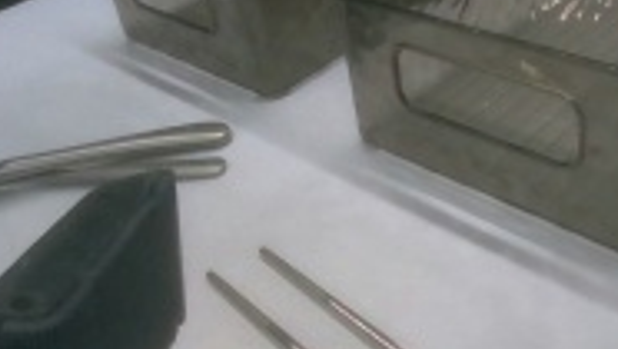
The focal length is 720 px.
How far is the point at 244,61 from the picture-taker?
38.1 cm

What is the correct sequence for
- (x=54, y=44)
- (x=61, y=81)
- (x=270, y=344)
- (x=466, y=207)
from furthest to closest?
(x=54, y=44), (x=61, y=81), (x=466, y=207), (x=270, y=344)

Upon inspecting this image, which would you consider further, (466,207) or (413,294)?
(466,207)

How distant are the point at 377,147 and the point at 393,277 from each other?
0.082 m

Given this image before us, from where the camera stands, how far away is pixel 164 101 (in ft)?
1.323

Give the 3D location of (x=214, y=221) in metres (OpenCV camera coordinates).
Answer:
(-0.040, 0.020, 0.313)

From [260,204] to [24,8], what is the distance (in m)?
0.327

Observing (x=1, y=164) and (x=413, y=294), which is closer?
(x=413, y=294)

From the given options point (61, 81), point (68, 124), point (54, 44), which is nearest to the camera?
point (68, 124)

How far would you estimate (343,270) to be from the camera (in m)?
0.274

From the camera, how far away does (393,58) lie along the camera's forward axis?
0.948 ft

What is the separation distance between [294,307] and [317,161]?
0.088 meters

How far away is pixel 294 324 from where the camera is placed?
0.258m

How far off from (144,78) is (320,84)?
0.357 ft

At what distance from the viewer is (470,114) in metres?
0.340

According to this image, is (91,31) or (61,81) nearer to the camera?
(61,81)

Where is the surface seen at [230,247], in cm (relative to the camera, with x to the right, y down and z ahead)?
(-3.1, 3.0, 29.6)

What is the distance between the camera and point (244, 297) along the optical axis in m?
0.272

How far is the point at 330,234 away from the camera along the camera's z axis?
0.962 ft

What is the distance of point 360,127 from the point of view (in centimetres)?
33.4

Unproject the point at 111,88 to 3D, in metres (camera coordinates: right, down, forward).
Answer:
(-0.113, -0.050, 0.425)

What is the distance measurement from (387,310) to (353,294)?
0.015 metres

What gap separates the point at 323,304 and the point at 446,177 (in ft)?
0.274
